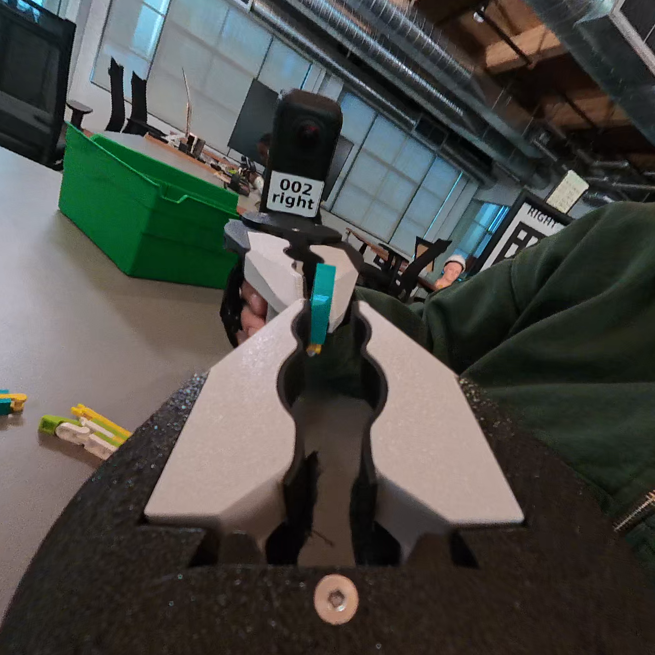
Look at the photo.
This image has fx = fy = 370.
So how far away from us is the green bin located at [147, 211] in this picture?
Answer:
37.1 cm
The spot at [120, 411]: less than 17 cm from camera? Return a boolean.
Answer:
False
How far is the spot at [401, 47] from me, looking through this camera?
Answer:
445.2 cm
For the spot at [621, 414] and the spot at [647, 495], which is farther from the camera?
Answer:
The spot at [621, 414]
